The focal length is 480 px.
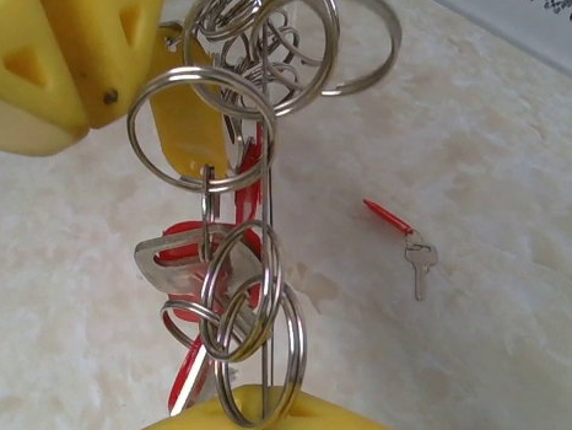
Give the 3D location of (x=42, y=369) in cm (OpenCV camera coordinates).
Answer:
(-15.7, 9.9, 30.1)

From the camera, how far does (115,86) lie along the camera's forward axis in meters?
0.076

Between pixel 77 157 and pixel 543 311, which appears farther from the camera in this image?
pixel 77 157

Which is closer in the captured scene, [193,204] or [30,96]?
[30,96]

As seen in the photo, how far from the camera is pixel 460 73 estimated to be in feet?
1.834

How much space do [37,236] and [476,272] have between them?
0.344 m

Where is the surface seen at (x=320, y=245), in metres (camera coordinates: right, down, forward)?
(0.027, 0.024, 0.386)

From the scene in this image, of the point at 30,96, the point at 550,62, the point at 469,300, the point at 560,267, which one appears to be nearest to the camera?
the point at 30,96

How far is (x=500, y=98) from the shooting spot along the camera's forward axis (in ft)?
1.753

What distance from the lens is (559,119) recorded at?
0.519 metres

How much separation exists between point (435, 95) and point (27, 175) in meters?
0.412

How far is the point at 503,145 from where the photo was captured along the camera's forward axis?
48.5 cm

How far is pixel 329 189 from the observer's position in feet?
1.394

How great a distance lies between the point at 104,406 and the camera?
29.1cm

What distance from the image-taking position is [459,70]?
56.2 centimetres

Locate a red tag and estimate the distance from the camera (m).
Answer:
(389,216), 0.399 m

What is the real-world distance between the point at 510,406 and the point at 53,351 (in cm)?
30.2

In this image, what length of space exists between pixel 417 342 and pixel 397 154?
19.1cm

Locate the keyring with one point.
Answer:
(265, 385)
